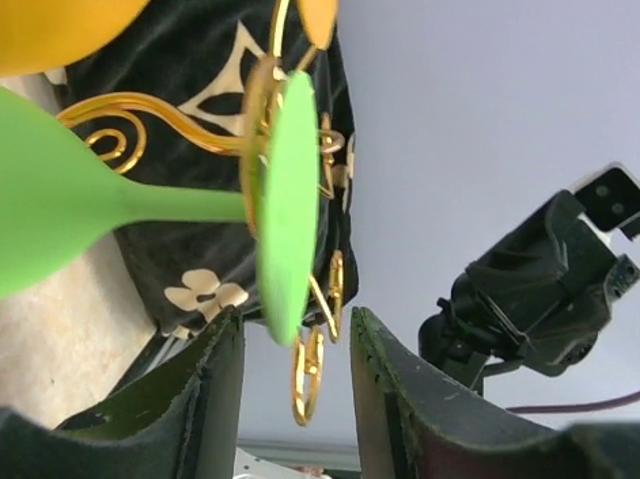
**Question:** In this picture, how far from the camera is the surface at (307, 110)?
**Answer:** approximately 14.5 cm

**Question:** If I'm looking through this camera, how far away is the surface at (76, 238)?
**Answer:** approximately 13.4 cm

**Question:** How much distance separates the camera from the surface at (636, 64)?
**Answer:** approximately 65.5 cm

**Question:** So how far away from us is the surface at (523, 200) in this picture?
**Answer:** approximately 74.3 cm

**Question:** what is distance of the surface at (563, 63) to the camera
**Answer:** approximately 66.6 cm

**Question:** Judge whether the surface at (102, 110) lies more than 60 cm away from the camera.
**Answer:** no

